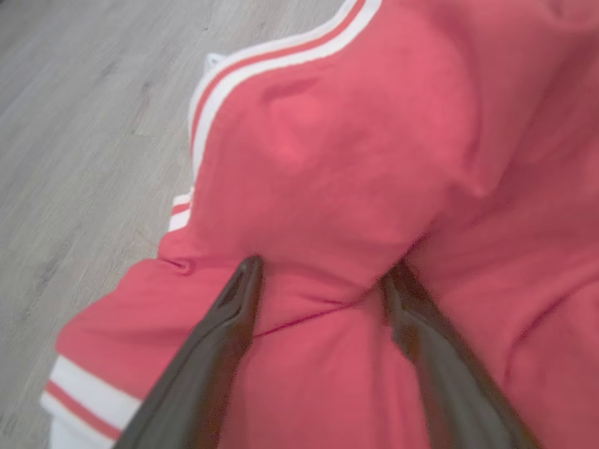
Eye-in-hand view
How far into the scene is the surface at (70, 285), counting from the camera (inches)? Reply in plain English.
It's roughly 23.3 inches from the lens.
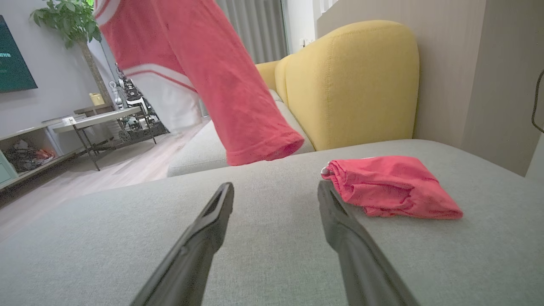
How far into the scene is the smooth yellow backrest at pixel (349, 85), counting from the camera (inches)? Reply in plain English.
It's roughly 24.4 inches from the lens.
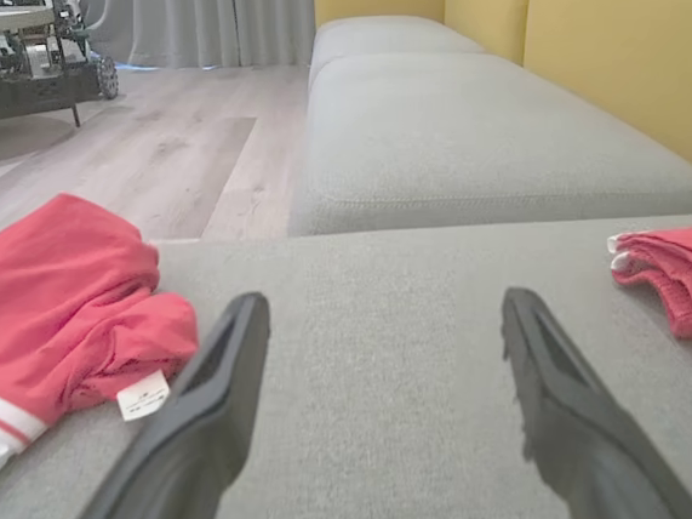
How far into the scene is the surface at (45, 43), counting from the camera (inches)? Reply in plain English.
It's roughly 108.4 inches from the lens.
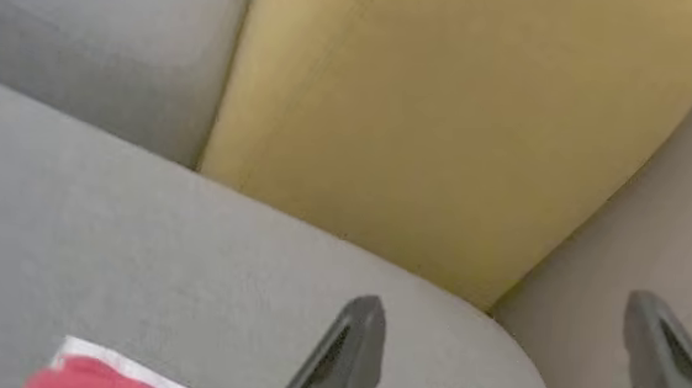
How far into the scene is the surface at (9, 277), counting from the camera (inches)? Reply in plain English.
It's roughly 10.6 inches from the lens.
